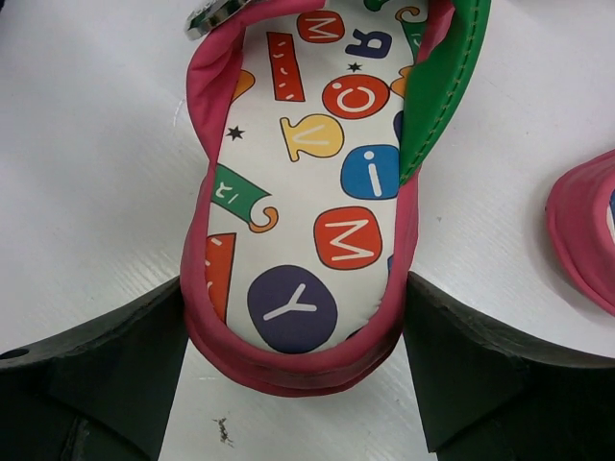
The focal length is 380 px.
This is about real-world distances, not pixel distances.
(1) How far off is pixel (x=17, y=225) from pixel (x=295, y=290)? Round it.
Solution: It comes to 0.19 meters.
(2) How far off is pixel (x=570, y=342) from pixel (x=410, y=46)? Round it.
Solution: It comes to 0.17 meters.
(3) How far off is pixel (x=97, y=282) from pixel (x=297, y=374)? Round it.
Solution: It comes to 0.15 meters.
